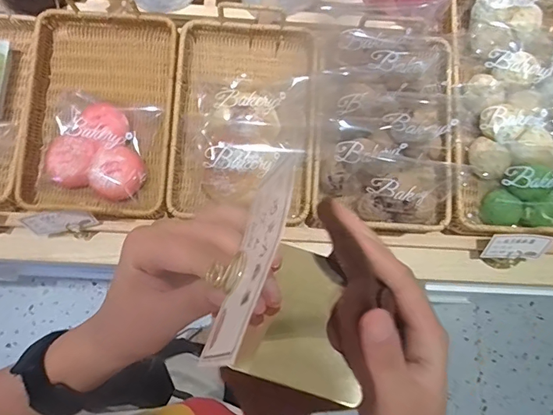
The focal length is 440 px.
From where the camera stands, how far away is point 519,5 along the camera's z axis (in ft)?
2.225

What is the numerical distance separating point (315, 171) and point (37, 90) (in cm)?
43.2

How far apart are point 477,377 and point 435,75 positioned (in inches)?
46.08

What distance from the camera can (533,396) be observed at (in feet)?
4.705

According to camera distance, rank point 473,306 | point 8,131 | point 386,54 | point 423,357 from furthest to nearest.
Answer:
point 473,306
point 8,131
point 386,54
point 423,357

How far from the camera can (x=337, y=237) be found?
0.705 ft

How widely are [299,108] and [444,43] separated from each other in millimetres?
240

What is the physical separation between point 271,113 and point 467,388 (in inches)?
48.95

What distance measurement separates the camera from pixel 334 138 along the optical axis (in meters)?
0.621

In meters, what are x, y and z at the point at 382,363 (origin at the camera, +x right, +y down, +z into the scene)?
(0.049, 0.072, 0.203)

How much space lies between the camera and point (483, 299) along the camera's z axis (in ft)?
4.905

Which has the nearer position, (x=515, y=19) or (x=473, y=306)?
(x=515, y=19)

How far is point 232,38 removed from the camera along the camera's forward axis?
70.2cm

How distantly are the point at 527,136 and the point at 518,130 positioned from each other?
0.052ft

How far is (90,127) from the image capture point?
633 mm

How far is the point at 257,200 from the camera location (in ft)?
2.014

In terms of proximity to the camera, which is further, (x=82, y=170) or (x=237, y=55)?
(x=237, y=55)

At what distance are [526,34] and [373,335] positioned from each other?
68.4 centimetres

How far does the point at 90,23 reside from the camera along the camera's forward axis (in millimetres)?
707

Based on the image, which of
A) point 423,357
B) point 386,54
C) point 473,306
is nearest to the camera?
point 423,357

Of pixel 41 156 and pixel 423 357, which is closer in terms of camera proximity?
pixel 423 357

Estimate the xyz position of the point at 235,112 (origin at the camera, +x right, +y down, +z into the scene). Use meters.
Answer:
(-0.057, -0.133, 0.630)

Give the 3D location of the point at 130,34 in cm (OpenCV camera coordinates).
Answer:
(-22.8, -27.0, 70.6)
